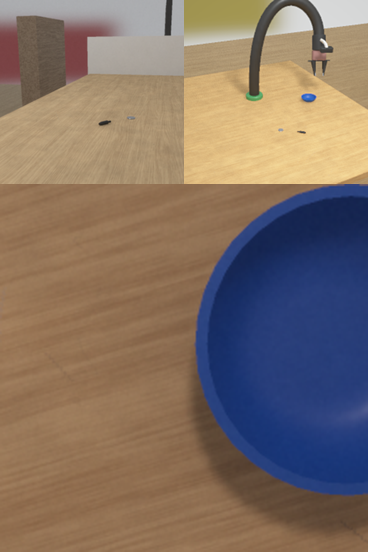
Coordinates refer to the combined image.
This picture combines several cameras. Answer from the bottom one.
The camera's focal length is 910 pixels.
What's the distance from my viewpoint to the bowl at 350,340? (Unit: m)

0.259

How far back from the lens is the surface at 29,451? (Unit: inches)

9.8

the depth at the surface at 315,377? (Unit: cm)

25.7

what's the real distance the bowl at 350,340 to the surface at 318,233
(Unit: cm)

3.1

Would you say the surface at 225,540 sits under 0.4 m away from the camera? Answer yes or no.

Yes.

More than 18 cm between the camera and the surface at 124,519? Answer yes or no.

Yes.

